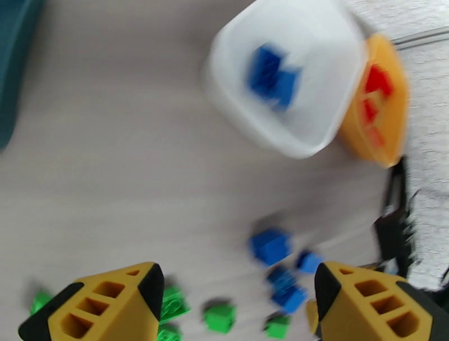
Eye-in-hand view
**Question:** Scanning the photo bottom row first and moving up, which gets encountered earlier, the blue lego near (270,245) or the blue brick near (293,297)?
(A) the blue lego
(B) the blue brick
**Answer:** (B)

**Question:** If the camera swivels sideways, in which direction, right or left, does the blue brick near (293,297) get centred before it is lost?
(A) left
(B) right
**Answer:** (B)

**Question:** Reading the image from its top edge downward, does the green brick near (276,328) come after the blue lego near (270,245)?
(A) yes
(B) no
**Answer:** (A)

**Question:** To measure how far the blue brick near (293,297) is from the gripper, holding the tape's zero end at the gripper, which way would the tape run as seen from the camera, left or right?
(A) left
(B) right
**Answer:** (B)

